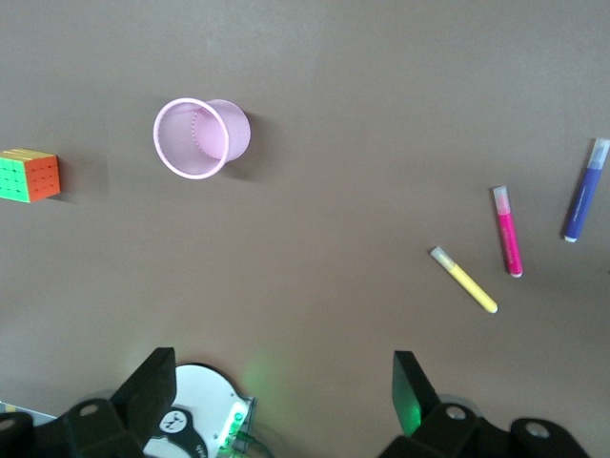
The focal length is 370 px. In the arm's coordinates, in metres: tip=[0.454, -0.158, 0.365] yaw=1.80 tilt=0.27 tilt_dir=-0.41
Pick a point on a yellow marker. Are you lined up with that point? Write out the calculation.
Yellow marker: pixel (439, 255)
Where the gripper would land: (342, 198)
Offset right in the picture ≈ 0.137 m
Offset up in the picture ≈ -0.078 m
Picture right, in the arm's axes = (cos(yaw), sin(yaw)) = (cos(1.80), sin(1.80)) = (-0.227, 0.974)
Picture up, in the arm's axes = (-sin(yaw), cos(yaw)) = (-0.974, -0.227)
Move = offset right × picture right + offset up × picture up = 0.137 × (-0.227, 0.974) + (-0.078) × (-0.974, -0.227) = (0.045, 0.151) m
New position = tip + move = (0.454, -0.158) + (0.045, 0.151) = (0.499, -0.007) m
Length of the move = √(0.045² + 0.151²) = 0.158 m
Lined up (within 0.02 m)? 0.158 ≥ 0.02, so no
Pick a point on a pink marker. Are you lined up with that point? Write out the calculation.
Pink marker: pixel (500, 195)
Where the gripper would land: (342, 198)
Offset right in the picture ≈ 0.204 m
Offset up in the picture ≈ 0.009 m
Picture right, in the arm's axes = (cos(yaw), sin(yaw)) = (cos(1.80), sin(1.80)) = (-0.227, 0.974)
Picture up, in the arm's axes = (-sin(yaw), cos(yaw)) = (-0.974, -0.227)
Move = offset right × picture right + offset up × picture up = 0.204 × (-0.227, 0.974) + 0.009 × (-0.974, -0.227) = (-0.055, 0.197) m
New position = tip + move = (0.454, -0.158) + (-0.055, 0.197) = (0.399, 0.039) m
Length of the move = √((-0.055)² + 0.197²) = 0.205 m
Lined up (within 0.02 m)? 0.205 ≥ 0.02, so no
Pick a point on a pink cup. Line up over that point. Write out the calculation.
Pink cup: pixel (197, 135)
Where the gripper would land: (342, 198)
Offset right in the picture ≈ -0.199 m
Offset up in the picture ≈ 0.088 m
Picture right, in the arm's axes = (cos(yaw), sin(yaw)) = (cos(1.80), sin(1.80)) = (-0.227, 0.974)
Picture up, in the arm's axes = (-sin(yaw), cos(yaw)) = (-0.974, -0.227)
Move = offset right × picture right + offset up × picture up = -0.199 × (-0.227, 0.974) + 0.088 × (-0.974, -0.227) = (-0.041, -0.214) m
New position = tip + move = (0.454, -0.158) + (-0.041, -0.214) = (0.413, -0.372) m
Length of the move = √((-0.041)² + (-0.214)²) = 0.218 m
Already lined up (within 0.02 m)? 0.218 ≥ 0.02, so no
